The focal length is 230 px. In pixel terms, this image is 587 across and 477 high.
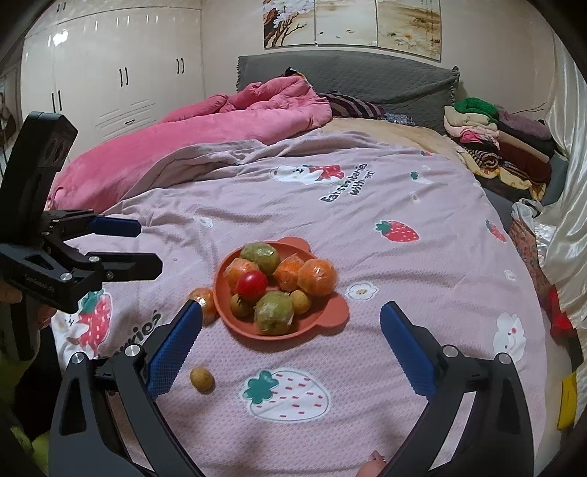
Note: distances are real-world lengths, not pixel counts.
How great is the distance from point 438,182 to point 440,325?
0.477 m

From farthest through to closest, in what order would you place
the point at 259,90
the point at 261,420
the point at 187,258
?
the point at 259,90, the point at 187,258, the point at 261,420

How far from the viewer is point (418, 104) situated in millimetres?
1373

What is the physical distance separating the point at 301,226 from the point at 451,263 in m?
0.241

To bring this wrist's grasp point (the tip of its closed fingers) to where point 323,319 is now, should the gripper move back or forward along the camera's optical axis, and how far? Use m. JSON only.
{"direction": "forward", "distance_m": 0.080}

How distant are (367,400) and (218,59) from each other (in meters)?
3.144

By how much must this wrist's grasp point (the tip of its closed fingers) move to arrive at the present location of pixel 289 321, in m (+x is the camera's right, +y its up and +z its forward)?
(-0.003, -0.039, 0.074)

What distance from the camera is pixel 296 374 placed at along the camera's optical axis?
0.183 metres

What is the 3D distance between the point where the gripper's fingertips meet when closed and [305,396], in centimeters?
10.8

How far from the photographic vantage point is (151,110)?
1848mm

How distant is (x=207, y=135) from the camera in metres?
0.554

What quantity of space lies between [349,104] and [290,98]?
0.429 m

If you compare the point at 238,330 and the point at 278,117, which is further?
the point at 278,117

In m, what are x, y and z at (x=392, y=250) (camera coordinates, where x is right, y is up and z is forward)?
(0.144, -0.012, 0.295)

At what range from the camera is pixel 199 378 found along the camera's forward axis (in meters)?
0.172

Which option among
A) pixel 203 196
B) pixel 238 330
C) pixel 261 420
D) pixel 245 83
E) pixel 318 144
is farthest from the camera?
pixel 245 83

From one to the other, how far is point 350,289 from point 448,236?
224 millimetres

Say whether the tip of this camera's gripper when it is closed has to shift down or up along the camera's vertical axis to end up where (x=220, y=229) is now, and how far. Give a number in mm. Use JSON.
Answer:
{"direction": "up", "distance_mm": 56}

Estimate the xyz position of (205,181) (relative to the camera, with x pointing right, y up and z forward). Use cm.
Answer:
(-19.9, 14.0, 48.6)

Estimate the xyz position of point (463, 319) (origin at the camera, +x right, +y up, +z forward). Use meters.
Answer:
(0.200, -0.090, 0.193)

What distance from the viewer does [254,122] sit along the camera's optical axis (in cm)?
67.2

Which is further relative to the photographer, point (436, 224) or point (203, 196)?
point (203, 196)

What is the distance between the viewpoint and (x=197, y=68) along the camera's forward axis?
205.3cm

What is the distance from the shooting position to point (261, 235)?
339mm

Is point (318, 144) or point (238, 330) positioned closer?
point (238, 330)

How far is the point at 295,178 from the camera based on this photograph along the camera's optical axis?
0.503 m

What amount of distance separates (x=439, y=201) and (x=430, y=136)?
1028 millimetres
